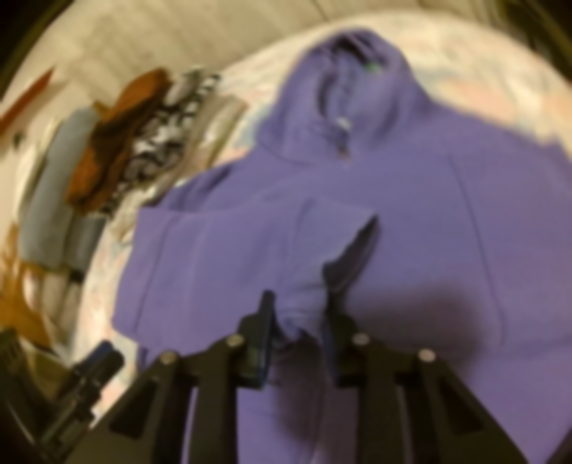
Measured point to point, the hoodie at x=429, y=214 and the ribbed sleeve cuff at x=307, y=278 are 10.2 cm apart.
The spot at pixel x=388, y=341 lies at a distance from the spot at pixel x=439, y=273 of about 5.6 cm.
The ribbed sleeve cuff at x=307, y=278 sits 12.3 cm from the camera.
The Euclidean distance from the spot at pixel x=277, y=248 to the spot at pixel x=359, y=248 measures 5.7 cm.
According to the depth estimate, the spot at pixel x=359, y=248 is 14.1 cm from the camera.
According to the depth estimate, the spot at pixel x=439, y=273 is 12.1 cm from the camera.
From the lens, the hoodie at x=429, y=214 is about 13.7 cm away.
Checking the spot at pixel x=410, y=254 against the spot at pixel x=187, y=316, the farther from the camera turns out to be the spot at pixel x=187, y=316.
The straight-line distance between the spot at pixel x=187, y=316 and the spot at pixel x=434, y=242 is 19.6 cm.
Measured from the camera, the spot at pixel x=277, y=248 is 15.5 cm away.
